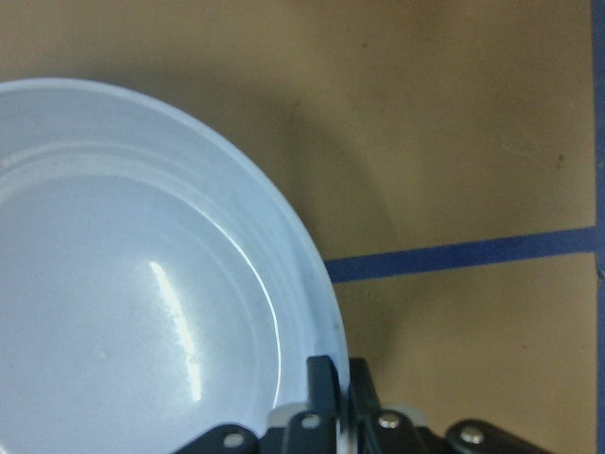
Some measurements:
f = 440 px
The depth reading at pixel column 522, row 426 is 18.6 centimetres.
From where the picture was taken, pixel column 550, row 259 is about 17.3 centimetres away.
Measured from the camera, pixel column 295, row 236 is 16.0 centimetres away.
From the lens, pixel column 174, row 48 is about 16.0 centimetres away.
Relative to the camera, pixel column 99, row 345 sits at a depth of 18.0 centimetres.
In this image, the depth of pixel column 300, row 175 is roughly 16.8 centimetres.
